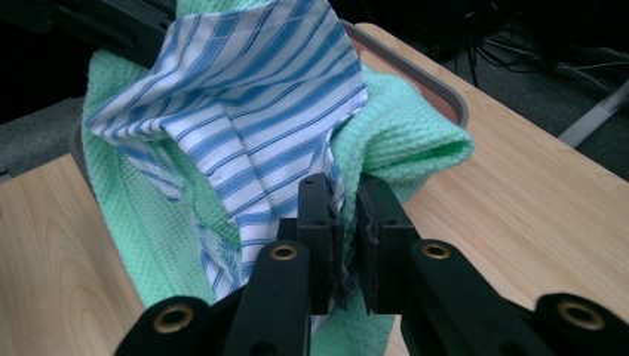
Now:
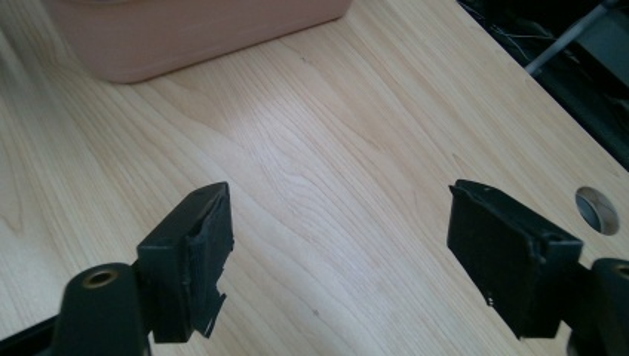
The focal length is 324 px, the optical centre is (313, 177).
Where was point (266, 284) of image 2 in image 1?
out of view
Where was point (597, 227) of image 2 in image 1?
out of view
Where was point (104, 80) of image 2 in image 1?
hidden
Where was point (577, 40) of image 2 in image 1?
out of view
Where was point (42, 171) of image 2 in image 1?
out of view
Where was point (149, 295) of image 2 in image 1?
on the gripper
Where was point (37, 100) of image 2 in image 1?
out of view
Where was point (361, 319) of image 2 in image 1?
out of view
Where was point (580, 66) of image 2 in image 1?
out of view
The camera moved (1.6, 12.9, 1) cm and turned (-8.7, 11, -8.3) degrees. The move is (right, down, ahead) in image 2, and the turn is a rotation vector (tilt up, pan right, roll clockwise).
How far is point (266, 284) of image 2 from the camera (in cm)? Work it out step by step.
Same point in image 1: out of view, so can't triangulate
Depth by eye ≈ 19.9 cm
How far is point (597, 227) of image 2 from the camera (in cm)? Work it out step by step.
Same point in image 1: out of view, so can't triangulate
Depth by eye ≈ 30.8 cm
